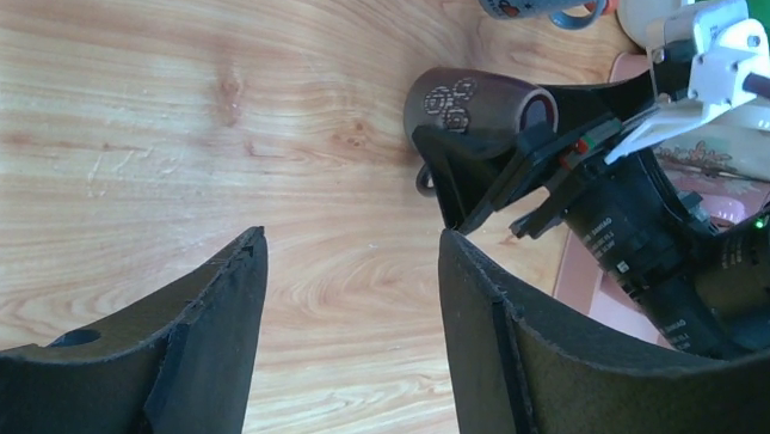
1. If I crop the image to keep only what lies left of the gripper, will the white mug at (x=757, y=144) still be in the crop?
No.
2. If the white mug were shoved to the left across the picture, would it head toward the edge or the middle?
The middle.
